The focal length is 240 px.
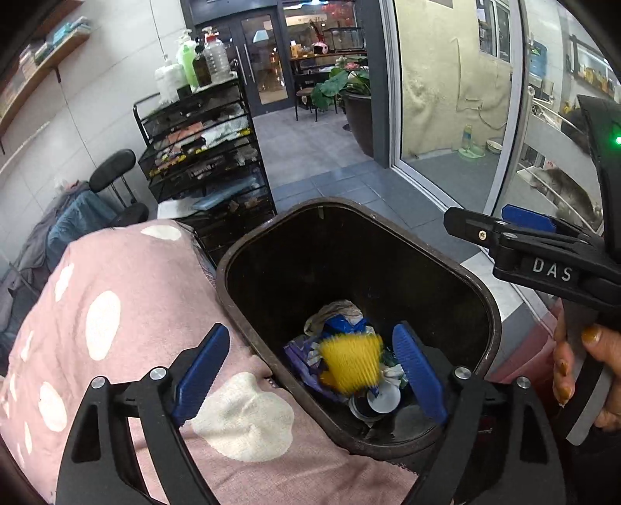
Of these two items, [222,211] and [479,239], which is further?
[222,211]

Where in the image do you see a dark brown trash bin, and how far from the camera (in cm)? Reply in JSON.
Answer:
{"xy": [268, 229], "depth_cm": 30.7}

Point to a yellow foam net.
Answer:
(351, 363)

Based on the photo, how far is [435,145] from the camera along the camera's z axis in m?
1.447

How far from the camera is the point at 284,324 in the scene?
1.431 ft

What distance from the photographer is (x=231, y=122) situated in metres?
0.557

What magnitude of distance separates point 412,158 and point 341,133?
1.214 m

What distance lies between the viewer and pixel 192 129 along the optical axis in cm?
53.2

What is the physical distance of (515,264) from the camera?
74mm

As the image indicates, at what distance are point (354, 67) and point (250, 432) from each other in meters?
2.431

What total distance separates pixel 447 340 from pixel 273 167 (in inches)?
80.16

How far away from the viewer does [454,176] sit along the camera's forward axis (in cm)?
128.9

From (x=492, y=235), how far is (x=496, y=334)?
0.137 meters

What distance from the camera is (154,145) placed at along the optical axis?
1.820 ft

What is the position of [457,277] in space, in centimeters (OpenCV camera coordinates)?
(15.7, 1.7, 22.2)

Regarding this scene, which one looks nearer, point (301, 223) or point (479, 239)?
point (479, 239)

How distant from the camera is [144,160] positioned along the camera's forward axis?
489mm

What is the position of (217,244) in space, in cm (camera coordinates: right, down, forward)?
(-38.3, -6.6, 91.6)

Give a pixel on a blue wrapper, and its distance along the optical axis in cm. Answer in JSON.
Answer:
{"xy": [342, 324], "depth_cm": 44.5}

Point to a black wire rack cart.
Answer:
[202, 155]

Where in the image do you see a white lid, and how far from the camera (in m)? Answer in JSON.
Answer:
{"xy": [384, 398], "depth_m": 0.346}

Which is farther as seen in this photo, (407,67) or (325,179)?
(325,179)
